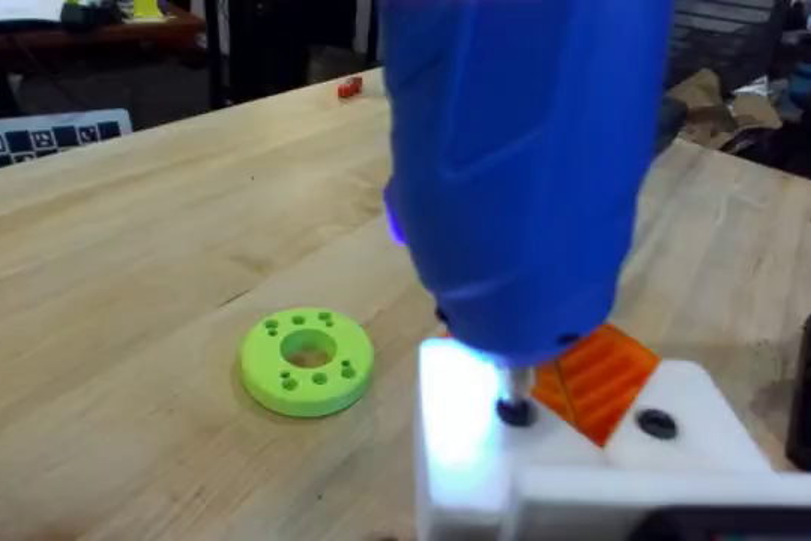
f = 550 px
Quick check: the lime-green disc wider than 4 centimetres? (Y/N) Y
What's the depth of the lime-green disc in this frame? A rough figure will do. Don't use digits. thirty-eight centimetres
